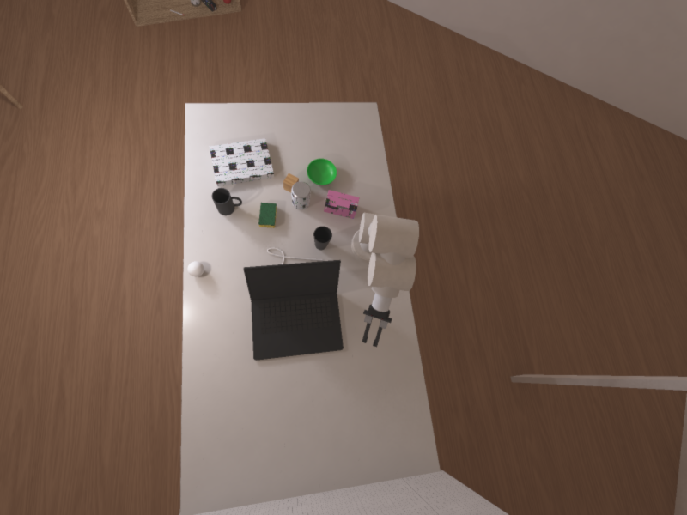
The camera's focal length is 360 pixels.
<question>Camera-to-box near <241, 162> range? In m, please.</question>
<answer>1.47 m</answer>
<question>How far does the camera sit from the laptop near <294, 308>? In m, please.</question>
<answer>1.34 m</answer>
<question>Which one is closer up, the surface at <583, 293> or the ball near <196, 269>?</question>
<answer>the ball near <196, 269></answer>
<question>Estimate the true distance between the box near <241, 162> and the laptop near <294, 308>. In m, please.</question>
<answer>0.64 m</answer>
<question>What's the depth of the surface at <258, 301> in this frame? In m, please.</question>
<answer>1.33 m</answer>
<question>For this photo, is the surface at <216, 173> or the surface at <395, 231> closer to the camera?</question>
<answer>the surface at <395, 231></answer>
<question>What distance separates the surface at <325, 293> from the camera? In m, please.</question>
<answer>1.37 m</answer>
